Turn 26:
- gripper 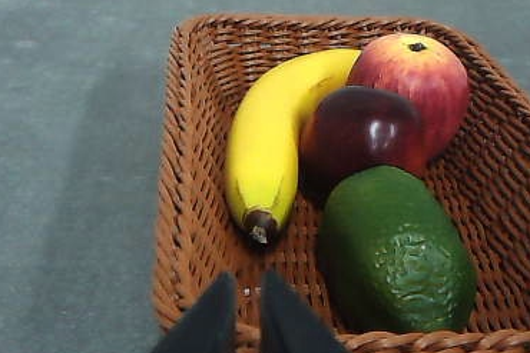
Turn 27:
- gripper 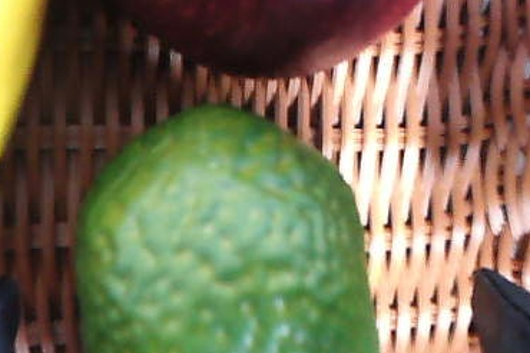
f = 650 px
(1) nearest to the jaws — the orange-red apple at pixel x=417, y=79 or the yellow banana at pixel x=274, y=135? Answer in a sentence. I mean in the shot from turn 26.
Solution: Closest is the yellow banana.
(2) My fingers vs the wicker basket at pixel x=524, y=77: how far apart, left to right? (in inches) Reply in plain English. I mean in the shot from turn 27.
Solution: 2.4 inches right to line up with the wicker basket at pixel x=524, y=77.
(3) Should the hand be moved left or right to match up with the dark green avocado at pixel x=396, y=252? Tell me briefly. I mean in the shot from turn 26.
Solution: Right, as far as I can tell.
